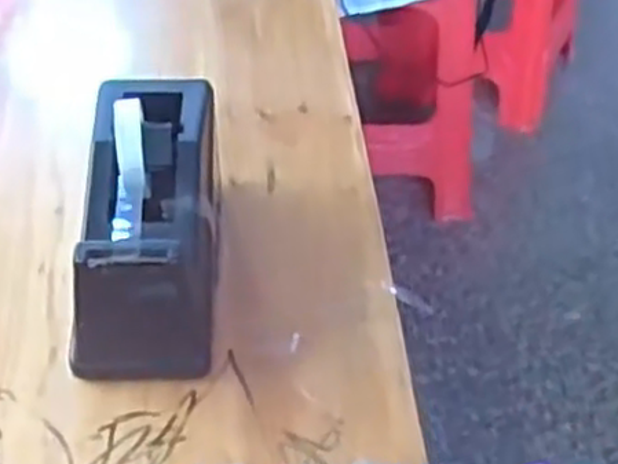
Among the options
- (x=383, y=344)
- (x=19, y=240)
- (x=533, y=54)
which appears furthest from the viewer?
(x=533, y=54)

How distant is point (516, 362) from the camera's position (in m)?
1.382

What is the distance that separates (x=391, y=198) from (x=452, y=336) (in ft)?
1.282

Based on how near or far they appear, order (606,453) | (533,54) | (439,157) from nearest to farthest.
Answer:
(606,453) → (439,157) → (533,54)

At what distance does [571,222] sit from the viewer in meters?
1.648

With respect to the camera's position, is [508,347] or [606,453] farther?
[508,347]

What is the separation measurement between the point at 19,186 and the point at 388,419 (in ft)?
0.836

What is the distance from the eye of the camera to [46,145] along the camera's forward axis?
544 mm

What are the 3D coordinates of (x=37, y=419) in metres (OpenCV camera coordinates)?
(-0.115, 0.079, 0.389)

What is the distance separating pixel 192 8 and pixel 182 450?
0.401 meters

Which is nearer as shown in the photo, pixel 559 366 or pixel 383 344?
pixel 383 344

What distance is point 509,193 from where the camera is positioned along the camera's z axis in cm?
168.6

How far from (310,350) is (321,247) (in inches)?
2.92

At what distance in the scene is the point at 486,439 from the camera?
126.2 cm

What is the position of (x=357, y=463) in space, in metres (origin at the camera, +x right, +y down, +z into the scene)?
(0.020, 0.095, 0.372)

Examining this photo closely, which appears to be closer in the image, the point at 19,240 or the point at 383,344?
the point at 383,344

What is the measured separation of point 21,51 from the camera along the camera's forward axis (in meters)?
0.630

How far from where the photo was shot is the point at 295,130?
1.853ft

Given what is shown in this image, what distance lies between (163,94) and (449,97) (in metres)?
1.096

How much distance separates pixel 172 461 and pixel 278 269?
0.126 metres

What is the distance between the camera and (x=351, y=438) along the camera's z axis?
0.383 m

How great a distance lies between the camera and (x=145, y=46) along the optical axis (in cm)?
63.8

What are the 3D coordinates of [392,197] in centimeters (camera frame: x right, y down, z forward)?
(16.0, -6.5, 173.2)
